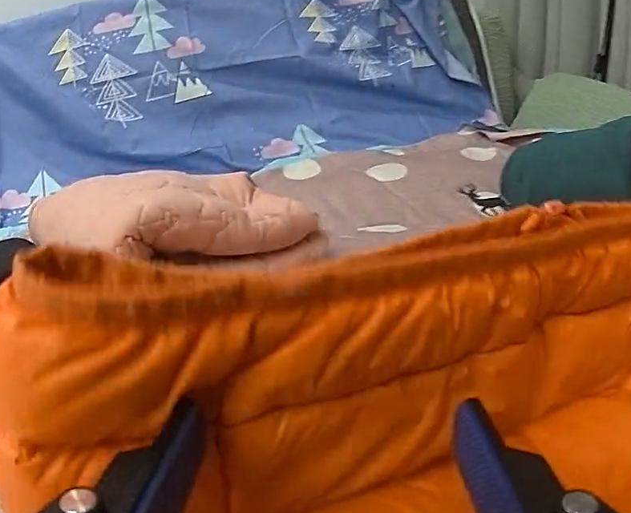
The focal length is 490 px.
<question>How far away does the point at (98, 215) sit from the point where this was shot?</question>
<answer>~384 millimeters</answer>
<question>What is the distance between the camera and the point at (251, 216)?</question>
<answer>~441 millimeters</answer>
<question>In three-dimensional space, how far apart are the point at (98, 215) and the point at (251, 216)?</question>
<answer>~136 millimeters</answer>
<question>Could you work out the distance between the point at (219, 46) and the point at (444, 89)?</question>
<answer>~590 millimeters</answer>
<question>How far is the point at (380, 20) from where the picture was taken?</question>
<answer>~1180 millimeters</answer>
